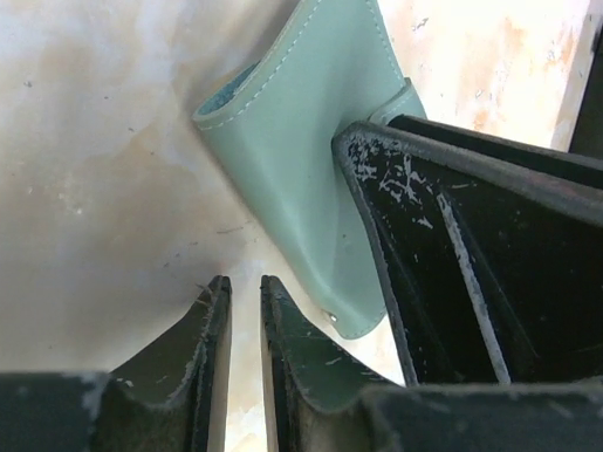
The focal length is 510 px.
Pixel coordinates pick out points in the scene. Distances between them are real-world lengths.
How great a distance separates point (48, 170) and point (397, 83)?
0.374ft

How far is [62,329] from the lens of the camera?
0.116m

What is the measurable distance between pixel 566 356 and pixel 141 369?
0.296 feet

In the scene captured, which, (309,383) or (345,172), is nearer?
(309,383)

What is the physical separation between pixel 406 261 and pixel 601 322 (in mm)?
46

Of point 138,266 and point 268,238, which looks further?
point 268,238

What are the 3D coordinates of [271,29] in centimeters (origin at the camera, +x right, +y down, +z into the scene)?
(-0.9, -5.7, 14.6)

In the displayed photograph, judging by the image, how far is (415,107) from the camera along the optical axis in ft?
0.592

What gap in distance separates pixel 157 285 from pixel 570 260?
0.098 meters

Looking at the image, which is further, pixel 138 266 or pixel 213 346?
pixel 138 266

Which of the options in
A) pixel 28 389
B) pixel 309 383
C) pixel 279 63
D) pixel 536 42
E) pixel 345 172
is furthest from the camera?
pixel 536 42

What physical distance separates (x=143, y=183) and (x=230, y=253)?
0.123 feet

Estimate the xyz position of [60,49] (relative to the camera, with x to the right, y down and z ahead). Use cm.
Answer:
(-5.2, -3.8, 10.3)

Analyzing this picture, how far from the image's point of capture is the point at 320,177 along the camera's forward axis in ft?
0.502

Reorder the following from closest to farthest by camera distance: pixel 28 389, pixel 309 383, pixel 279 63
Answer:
pixel 28 389
pixel 309 383
pixel 279 63

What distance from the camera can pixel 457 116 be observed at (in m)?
0.237

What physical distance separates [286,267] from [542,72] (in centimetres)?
21.4

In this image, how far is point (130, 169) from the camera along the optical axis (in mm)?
121

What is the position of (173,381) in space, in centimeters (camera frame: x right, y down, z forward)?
(-1.9, 2.3, 7.3)

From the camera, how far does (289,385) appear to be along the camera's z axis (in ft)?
0.254

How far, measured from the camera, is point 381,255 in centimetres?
14.2

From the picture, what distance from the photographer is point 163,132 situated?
12.6 cm

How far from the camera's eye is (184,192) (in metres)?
0.135
